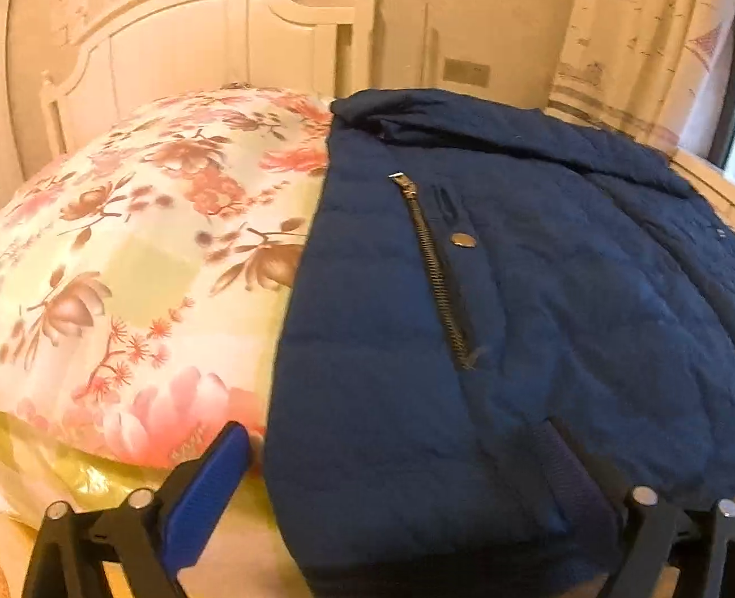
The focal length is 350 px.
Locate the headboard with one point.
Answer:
(213,39)

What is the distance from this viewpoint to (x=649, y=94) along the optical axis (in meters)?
0.55

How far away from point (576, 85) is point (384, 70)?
678 mm

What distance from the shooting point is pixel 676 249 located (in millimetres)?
189

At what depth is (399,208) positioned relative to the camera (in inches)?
7.96

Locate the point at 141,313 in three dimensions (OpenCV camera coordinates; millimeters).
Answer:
(-127, 5, 167)

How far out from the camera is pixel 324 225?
194 millimetres

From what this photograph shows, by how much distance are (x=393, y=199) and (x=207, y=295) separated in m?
0.12

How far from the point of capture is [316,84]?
1.10 meters

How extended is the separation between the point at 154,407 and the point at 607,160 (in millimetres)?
465

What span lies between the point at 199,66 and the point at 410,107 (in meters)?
1.19

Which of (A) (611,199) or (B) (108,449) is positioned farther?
(A) (611,199)

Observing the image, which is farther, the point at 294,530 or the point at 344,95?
the point at 344,95

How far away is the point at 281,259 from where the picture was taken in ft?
0.69

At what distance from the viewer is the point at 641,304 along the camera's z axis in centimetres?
12.9

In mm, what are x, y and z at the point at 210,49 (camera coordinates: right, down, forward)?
(-598, -939, 967)

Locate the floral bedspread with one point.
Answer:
(111, 271)

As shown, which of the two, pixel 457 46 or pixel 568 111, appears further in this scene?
pixel 457 46

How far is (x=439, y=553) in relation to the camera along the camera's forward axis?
81mm
